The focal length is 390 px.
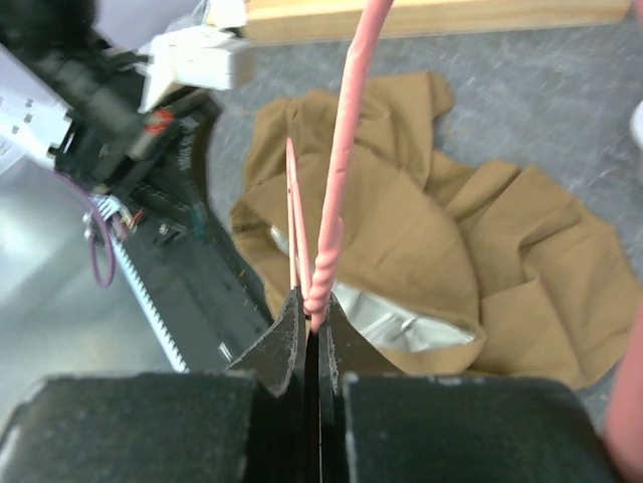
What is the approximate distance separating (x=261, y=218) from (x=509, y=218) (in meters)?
0.270

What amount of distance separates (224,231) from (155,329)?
15.5 cm

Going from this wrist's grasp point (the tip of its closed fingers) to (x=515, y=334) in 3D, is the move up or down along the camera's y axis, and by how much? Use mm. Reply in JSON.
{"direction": "down", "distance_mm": 63}

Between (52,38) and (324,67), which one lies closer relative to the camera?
(52,38)

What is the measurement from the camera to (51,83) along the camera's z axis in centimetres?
27.1

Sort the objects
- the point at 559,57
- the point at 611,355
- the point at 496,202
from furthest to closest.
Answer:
the point at 559,57
the point at 496,202
the point at 611,355

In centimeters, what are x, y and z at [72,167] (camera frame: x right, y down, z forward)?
(-28.9, -8.8, 45.5)

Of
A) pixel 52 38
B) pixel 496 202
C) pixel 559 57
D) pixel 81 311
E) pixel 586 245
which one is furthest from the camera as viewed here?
pixel 81 311

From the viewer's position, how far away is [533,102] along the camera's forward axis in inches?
18.73

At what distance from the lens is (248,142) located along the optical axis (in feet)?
1.872

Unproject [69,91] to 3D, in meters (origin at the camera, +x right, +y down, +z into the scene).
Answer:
(-0.175, -0.106, 0.272)

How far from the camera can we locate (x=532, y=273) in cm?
37.6

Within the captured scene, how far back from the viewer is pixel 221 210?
1.788 feet

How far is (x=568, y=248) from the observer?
0.395m

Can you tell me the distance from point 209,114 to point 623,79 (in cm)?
47.6

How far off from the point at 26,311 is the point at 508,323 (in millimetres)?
644

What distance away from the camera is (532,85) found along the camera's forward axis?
484mm

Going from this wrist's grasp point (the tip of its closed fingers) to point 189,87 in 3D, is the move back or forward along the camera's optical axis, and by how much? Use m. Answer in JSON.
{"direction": "forward", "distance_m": 0.125}

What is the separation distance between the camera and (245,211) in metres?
0.444

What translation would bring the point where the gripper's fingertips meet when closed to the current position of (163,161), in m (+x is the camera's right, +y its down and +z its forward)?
(-0.117, -0.082, 0.147)

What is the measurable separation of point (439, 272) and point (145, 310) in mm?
380

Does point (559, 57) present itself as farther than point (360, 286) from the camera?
Yes

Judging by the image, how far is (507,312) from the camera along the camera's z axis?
0.364 m

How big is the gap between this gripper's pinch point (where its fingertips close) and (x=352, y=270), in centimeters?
26.4

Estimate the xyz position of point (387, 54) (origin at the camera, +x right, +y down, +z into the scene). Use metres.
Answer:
(0.096, -0.267, 0.557)

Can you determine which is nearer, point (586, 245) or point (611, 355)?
point (611, 355)

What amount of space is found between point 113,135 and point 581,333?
433mm
